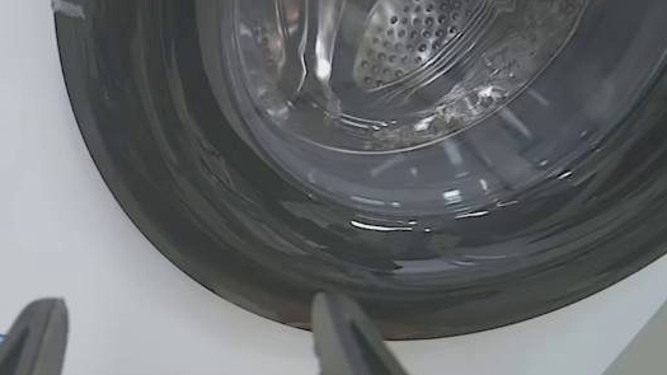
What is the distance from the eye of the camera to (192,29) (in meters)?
0.40

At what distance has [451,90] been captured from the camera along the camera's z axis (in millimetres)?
525

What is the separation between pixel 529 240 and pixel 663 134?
0.11m

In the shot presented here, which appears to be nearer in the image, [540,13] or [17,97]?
[17,97]

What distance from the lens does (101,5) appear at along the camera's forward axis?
363 millimetres

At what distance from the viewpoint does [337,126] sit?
0.51 meters

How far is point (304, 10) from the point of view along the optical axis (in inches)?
18.24

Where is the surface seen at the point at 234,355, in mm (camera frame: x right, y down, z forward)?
(-92, 157, 574)

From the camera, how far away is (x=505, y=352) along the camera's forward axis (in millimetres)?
634

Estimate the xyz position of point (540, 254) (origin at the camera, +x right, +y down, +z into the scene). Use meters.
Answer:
(0.160, 0.056, 0.539)

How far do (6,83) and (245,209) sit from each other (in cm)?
19.1

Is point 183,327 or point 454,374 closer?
point 183,327

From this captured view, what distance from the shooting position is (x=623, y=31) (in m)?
0.50

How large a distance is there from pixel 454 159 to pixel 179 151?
0.740ft

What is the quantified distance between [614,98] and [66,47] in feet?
1.28

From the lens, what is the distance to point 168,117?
16.53 inches

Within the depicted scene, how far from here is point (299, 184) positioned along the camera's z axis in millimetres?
491

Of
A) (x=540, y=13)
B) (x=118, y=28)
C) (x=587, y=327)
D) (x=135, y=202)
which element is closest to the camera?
(x=118, y=28)

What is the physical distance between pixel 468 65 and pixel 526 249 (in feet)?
0.49

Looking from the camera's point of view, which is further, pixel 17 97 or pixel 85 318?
pixel 85 318

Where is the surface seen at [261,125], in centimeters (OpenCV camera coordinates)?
(-5.4, -4.5, 47.1)

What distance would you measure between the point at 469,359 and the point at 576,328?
100 millimetres

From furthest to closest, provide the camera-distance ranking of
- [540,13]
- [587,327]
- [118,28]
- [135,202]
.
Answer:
1. [587,327]
2. [540,13]
3. [135,202]
4. [118,28]
